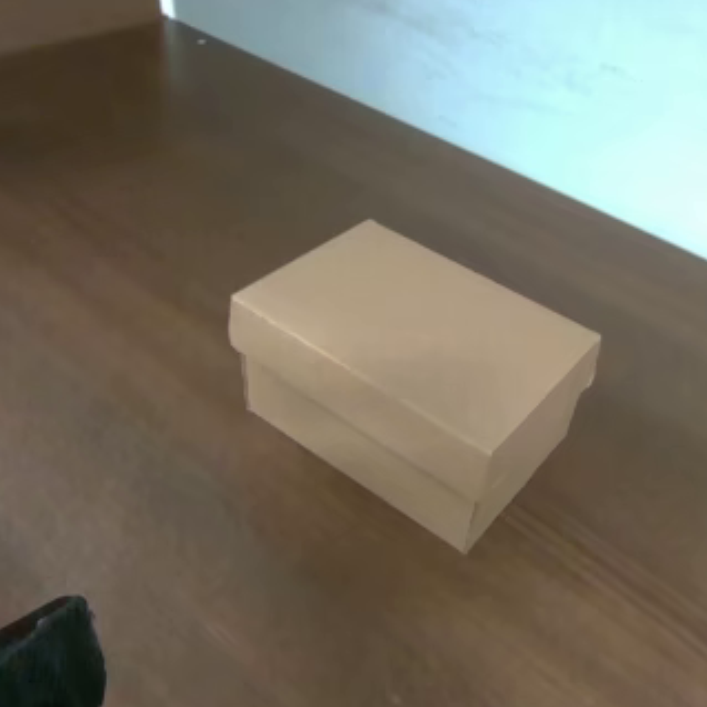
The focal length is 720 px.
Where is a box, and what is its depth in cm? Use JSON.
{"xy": [419, 373], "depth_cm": 42.1}
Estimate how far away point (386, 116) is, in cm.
91.4
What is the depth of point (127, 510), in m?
0.448
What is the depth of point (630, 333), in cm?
64.5
